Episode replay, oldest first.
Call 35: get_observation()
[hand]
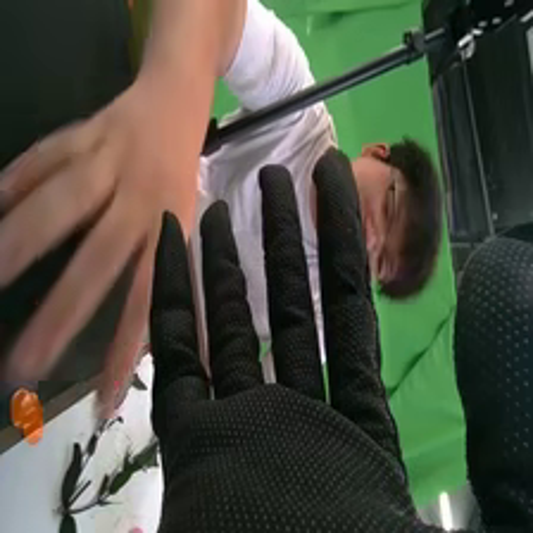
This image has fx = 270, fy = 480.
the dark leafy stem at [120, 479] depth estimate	0.2 metres
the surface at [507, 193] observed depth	2.6 metres
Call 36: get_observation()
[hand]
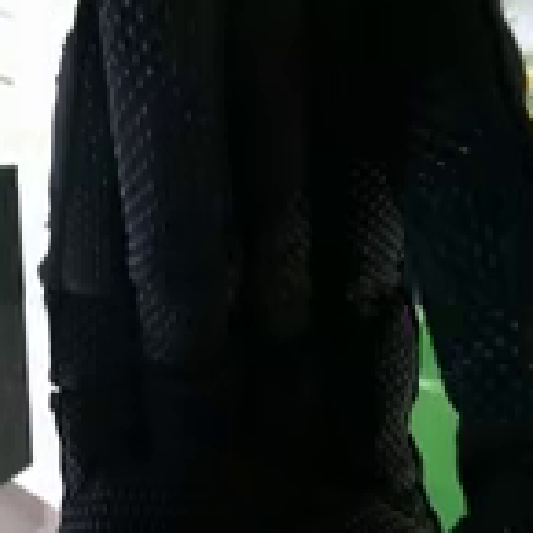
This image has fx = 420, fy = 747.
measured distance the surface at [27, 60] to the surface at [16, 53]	0.1 metres
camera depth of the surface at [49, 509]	3.0 metres
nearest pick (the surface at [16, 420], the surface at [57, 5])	the surface at [16, 420]
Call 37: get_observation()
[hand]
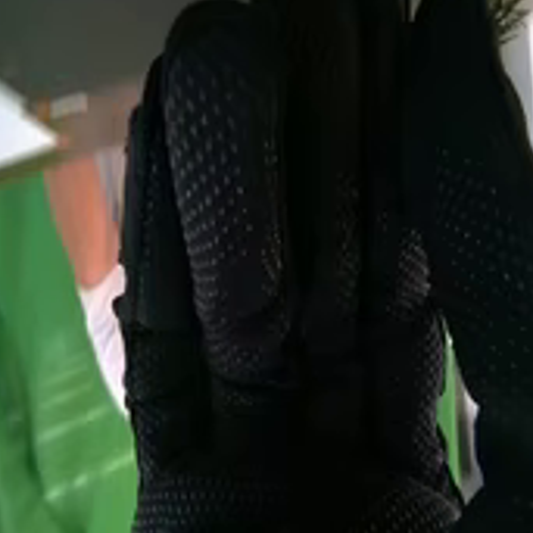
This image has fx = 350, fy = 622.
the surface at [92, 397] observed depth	1.3 metres
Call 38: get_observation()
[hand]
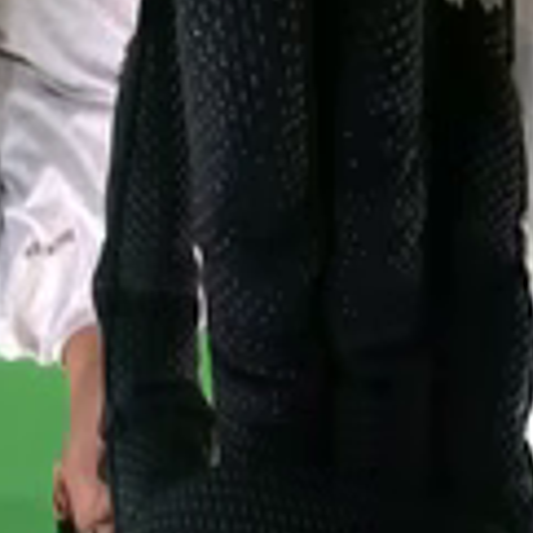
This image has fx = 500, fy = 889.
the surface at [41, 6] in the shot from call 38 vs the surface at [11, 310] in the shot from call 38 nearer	the surface at [41, 6] in the shot from call 38
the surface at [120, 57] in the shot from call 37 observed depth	0.2 metres
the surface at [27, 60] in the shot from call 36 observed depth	2.4 metres
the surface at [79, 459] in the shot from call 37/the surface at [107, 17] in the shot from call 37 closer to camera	the surface at [107, 17] in the shot from call 37
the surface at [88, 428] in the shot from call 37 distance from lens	1.3 metres
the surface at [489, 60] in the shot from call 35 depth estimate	2.8 metres
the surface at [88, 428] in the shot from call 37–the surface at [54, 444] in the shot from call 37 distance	0.1 metres
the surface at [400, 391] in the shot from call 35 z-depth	1.4 metres
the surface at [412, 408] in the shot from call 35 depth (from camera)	1.4 metres
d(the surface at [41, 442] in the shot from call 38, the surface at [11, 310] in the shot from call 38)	0.6 metres
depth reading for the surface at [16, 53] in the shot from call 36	2.5 metres
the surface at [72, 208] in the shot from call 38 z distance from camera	0.8 metres
